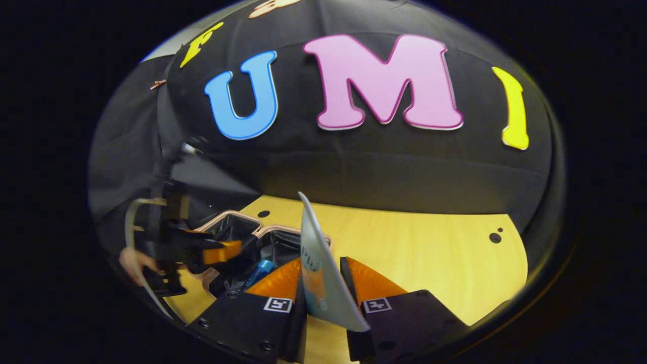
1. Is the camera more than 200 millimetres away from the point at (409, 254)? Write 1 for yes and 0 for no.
1
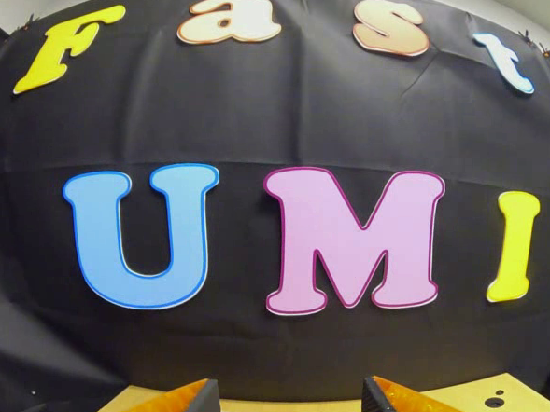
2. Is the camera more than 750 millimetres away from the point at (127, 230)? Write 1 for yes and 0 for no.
0
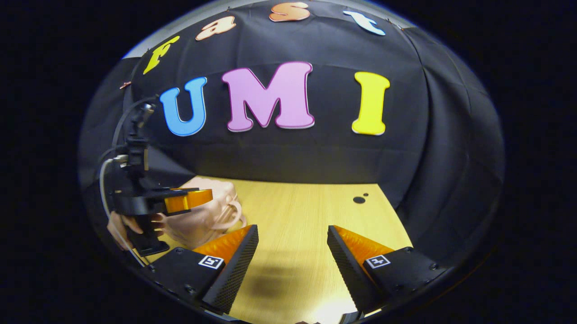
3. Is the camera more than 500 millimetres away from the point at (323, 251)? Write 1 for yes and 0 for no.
0
